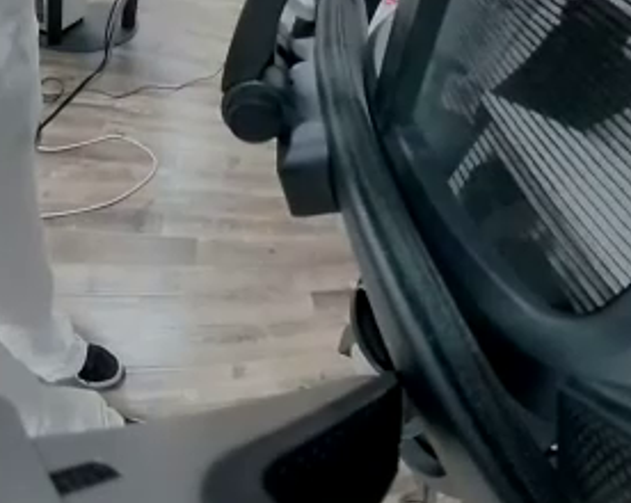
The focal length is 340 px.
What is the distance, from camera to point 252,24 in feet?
0.862

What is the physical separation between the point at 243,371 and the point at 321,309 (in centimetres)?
31.6

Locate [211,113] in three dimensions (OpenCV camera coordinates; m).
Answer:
(-0.486, -0.581, 1.549)

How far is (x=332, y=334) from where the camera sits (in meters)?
1.156

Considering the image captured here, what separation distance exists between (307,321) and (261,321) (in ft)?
0.470

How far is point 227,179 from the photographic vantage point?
136.6cm

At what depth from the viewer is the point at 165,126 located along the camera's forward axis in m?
1.429

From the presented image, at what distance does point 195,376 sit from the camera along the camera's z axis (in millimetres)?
970

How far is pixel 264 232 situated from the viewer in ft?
4.233

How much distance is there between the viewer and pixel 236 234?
125.0cm

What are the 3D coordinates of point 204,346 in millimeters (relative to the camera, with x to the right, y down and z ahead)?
(-312, 257, 1020)

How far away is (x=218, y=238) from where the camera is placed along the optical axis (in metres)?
1.217

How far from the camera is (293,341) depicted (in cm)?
111.3

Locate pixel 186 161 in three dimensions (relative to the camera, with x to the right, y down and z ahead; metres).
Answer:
(-0.498, -0.320, 1.360)
